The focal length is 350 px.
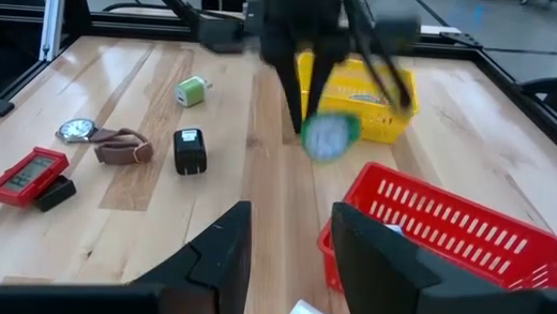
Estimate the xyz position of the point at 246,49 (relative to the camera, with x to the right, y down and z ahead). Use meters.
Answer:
(-0.031, -0.104, 0.335)

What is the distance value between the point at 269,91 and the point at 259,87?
18 mm

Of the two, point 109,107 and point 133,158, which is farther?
point 109,107

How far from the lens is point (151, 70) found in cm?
53.4

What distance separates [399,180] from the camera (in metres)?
0.31

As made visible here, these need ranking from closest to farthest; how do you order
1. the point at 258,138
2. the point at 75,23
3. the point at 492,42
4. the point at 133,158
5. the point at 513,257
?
the point at 513,257
the point at 133,158
the point at 258,138
the point at 75,23
the point at 492,42

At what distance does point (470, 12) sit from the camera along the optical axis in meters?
3.76

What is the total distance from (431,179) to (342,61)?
18.8 centimetres

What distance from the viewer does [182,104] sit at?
18.20 inches

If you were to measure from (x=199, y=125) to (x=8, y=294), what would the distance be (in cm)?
40.9

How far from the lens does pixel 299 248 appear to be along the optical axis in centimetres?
30.8

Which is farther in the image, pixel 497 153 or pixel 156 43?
pixel 156 43

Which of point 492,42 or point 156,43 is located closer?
point 156,43

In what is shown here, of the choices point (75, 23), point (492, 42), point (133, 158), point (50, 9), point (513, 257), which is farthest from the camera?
point (492, 42)

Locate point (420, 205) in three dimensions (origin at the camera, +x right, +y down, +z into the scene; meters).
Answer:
(0.123, 0.042, 0.308)

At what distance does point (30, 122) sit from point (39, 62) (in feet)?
0.56

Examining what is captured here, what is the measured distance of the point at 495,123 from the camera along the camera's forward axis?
0.50 m

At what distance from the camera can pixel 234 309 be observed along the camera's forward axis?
76mm

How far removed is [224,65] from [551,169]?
0.47 meters

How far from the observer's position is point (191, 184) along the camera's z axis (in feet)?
1.16

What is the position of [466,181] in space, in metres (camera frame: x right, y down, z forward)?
(0.209, 0.027, 0.398)

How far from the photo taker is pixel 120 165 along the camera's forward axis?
1.197 feet

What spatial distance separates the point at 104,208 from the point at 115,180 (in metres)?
0.04
